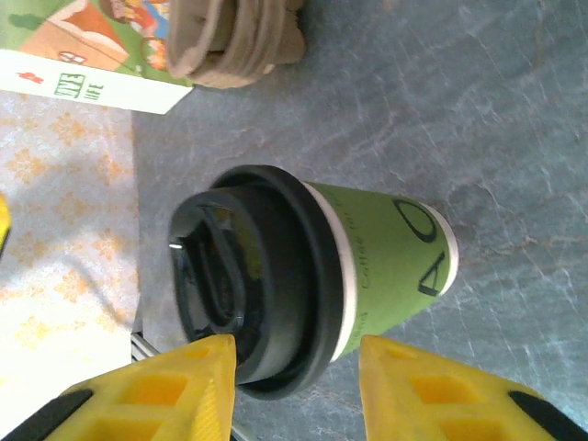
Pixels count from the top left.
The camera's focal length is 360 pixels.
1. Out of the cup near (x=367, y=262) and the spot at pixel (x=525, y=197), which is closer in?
I'd say the cup near (x=367, y=262).
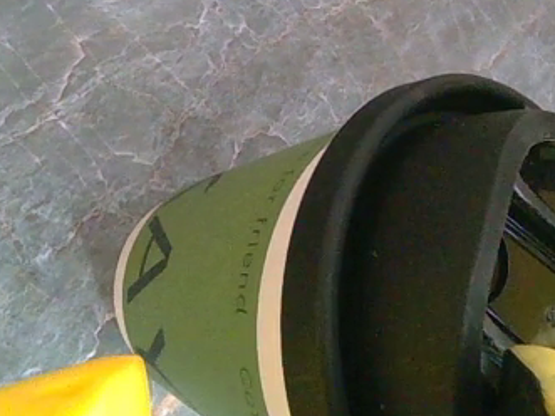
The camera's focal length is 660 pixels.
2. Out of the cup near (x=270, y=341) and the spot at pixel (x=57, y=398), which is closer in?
I'd say the spot at pixel (x=57, y=398).
